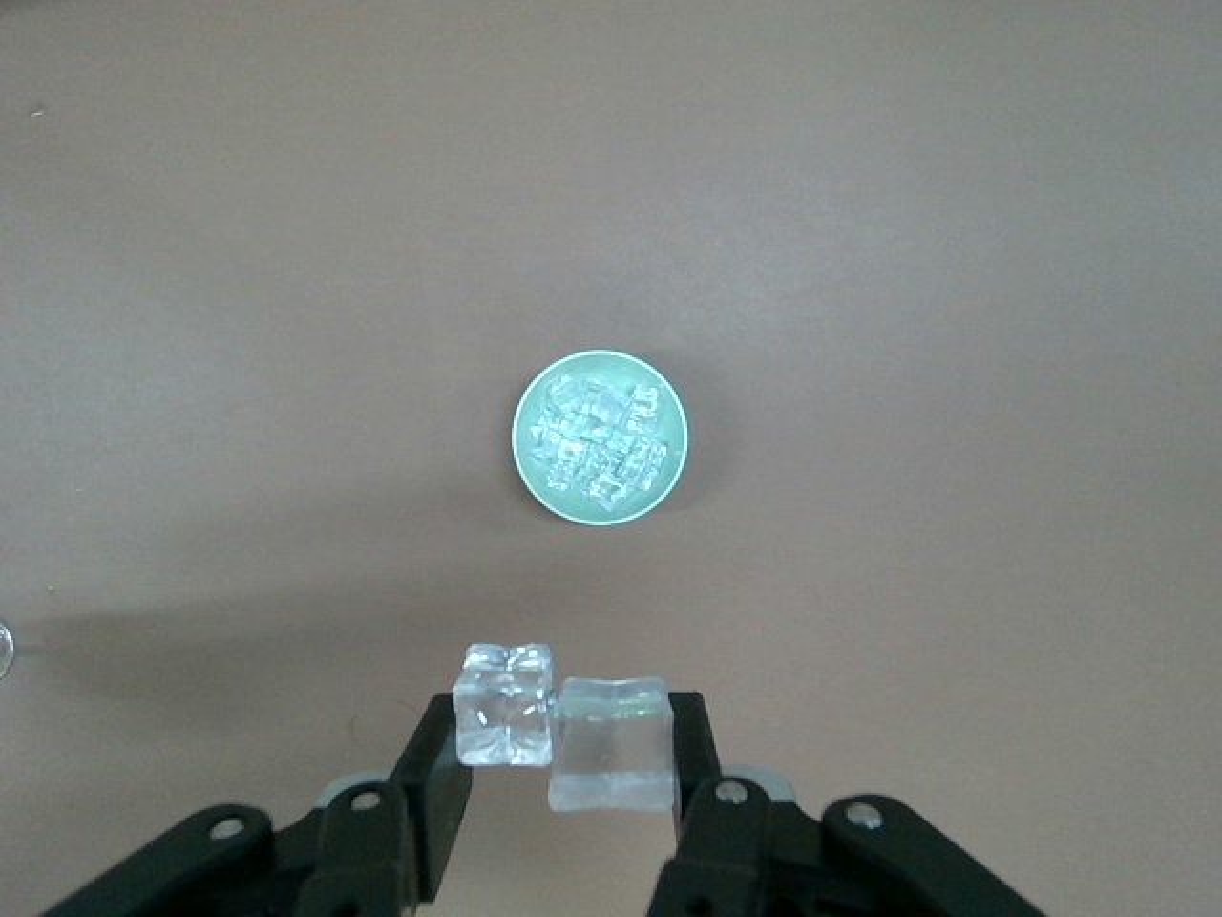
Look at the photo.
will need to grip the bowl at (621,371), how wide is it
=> Just about 5.3 inches.
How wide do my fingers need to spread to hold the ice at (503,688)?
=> 0.8 inches wide.
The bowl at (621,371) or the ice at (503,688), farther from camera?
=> The bowl is further.
